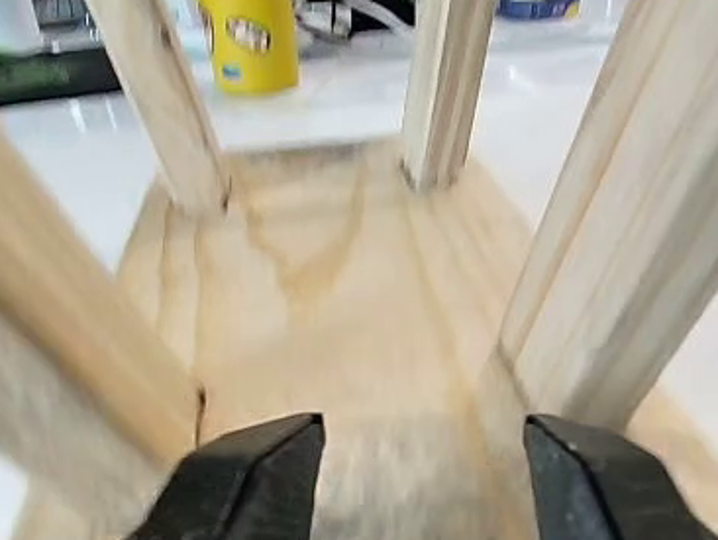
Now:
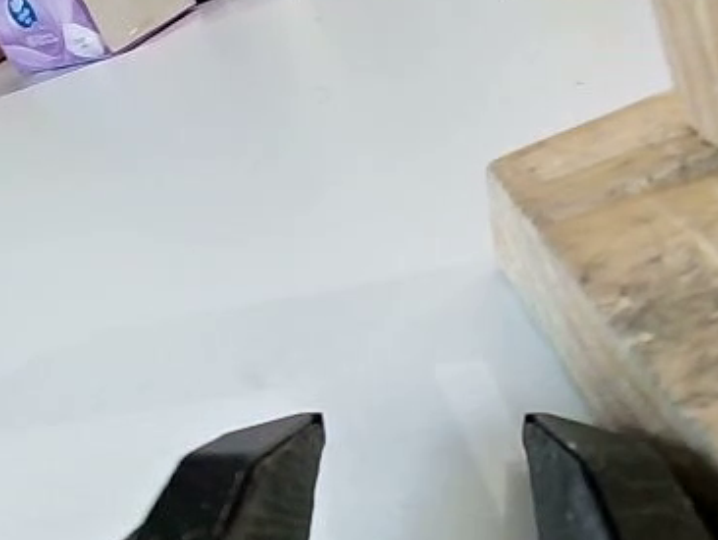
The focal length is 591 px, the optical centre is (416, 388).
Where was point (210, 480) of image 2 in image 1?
on the gripper
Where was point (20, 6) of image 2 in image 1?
out of view
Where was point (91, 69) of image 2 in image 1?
out of view
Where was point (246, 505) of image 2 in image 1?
on the gripper
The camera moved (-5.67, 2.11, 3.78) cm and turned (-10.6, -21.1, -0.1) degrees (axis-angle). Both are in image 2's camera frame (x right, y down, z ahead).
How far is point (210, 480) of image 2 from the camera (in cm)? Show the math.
Match in image 1: it moves with the camera, so can't triangulate
Estimated depth ≈ 7.0 cm
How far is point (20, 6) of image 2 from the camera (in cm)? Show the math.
Match in image 1: out of view, so can't triangulate
Estimated depth ≈ 39.9 cm
